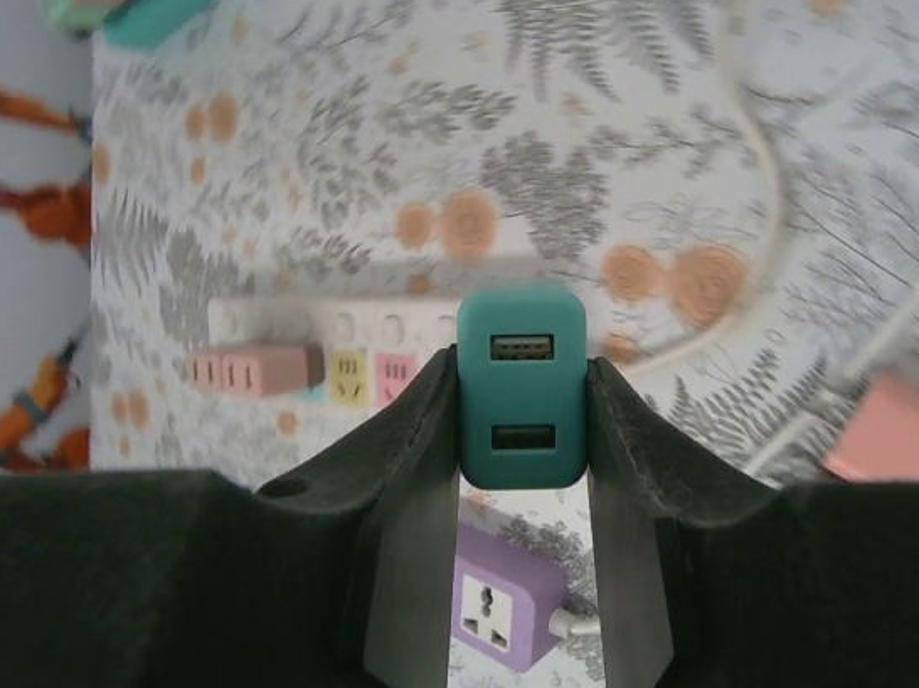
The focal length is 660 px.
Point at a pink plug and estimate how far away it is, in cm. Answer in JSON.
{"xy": [248, 370], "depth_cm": 38.4}
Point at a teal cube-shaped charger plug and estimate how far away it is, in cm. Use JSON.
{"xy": [522, 386], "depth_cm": 12.8}
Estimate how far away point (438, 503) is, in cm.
7.4
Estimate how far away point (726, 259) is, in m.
0.298
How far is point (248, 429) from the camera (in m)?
0.524
